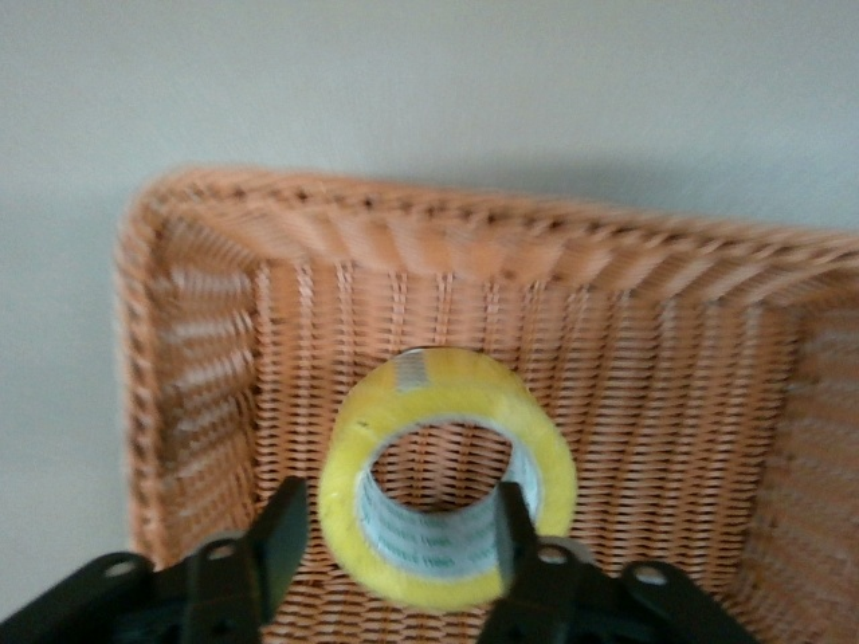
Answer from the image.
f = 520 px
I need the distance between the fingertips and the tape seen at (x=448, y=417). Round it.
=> 6 cm.
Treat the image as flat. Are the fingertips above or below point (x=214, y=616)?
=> Above.
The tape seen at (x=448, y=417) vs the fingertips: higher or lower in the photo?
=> Higher.
